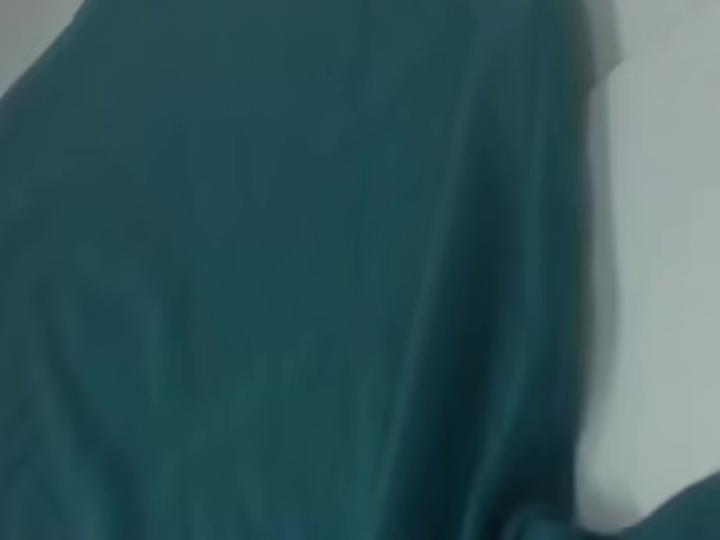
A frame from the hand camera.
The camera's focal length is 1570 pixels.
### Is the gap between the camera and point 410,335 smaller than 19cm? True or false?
false

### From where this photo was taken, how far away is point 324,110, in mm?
Estimated at 477mm.

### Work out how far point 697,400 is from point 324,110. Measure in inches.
It comes to 7.9in.

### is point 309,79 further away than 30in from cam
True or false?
false

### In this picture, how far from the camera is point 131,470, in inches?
Roughly 18.3in from the viewpoint.

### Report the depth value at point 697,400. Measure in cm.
Maybe 30.6cm.

